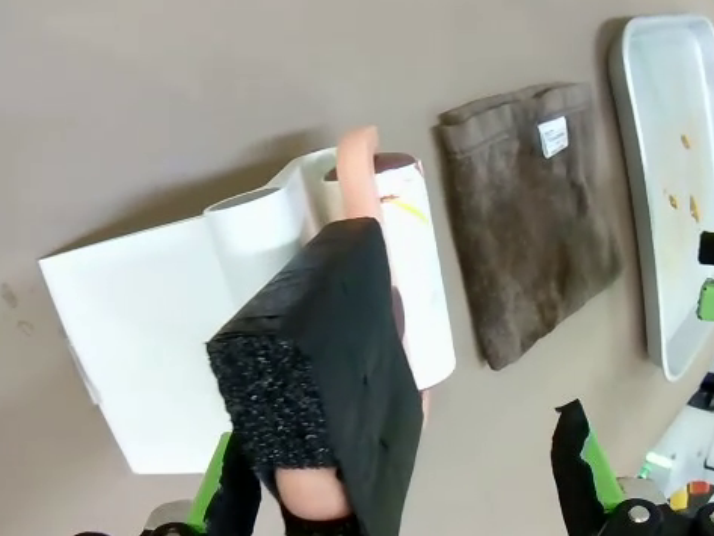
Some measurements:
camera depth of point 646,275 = 45.6 cm.
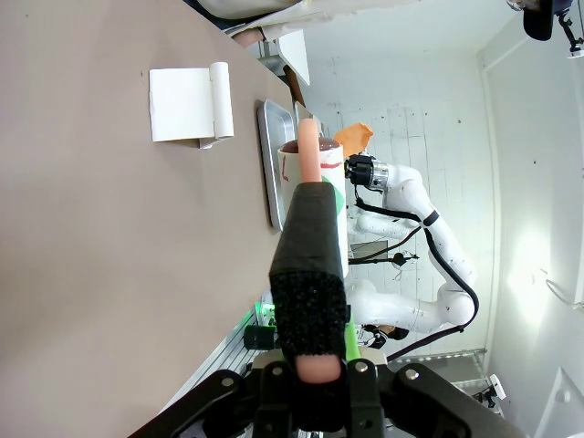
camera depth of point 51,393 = 21.1 cm.
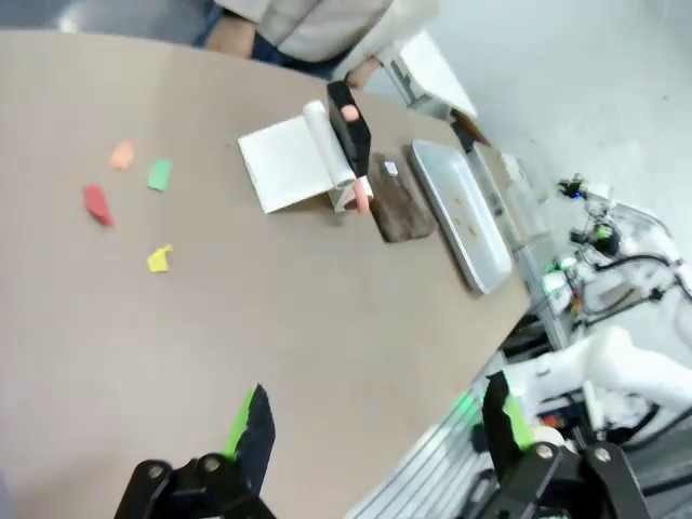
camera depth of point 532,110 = 322.7 cm.
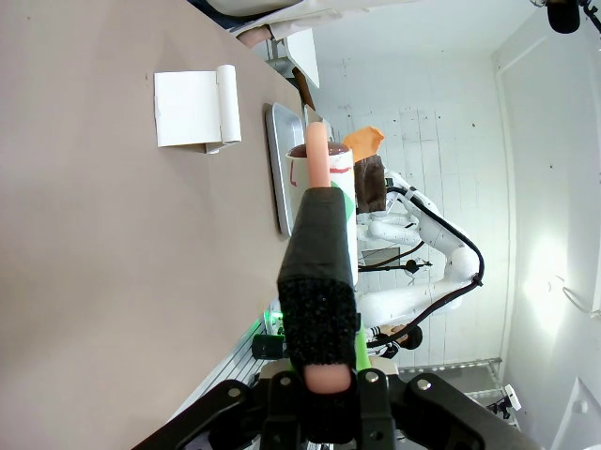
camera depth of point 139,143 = 36.8 cm.
